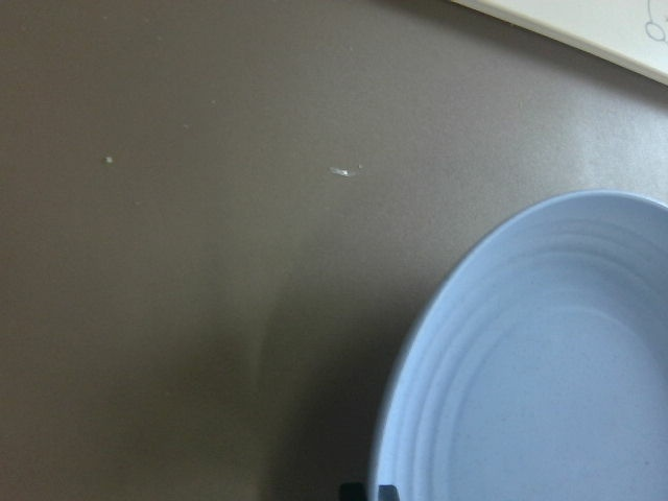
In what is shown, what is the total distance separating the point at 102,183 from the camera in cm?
16.6

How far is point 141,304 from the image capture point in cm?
16.6

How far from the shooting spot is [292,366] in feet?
0.605

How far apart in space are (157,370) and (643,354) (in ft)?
0.719

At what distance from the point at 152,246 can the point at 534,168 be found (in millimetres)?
193

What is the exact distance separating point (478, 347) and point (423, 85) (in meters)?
0.125

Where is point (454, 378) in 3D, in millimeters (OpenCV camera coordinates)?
(47, 49, 189)

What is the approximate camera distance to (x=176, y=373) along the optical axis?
0.167 m

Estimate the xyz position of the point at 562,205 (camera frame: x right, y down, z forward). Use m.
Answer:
(0.088, -0.019, 0.187)

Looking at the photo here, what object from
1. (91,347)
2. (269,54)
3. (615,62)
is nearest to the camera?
(91,347)

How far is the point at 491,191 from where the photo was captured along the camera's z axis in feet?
0.785

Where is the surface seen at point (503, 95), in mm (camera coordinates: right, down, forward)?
(88, -82, 253)

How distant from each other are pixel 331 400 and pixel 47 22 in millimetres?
169

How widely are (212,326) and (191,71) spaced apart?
9.7cm

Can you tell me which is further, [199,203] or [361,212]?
[361,212]

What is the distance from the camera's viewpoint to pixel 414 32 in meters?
0.235

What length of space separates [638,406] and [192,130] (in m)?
0.236

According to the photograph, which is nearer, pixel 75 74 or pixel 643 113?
pixel 75 74

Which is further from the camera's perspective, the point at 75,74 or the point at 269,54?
the point at 269,54

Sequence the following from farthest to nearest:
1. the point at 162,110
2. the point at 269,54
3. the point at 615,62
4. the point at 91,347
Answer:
the point at 615,62 → the point at 269,54 → the point at 162,110 → the point at 91,347

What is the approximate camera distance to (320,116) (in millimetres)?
206

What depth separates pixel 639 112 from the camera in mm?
300

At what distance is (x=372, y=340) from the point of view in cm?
20.0
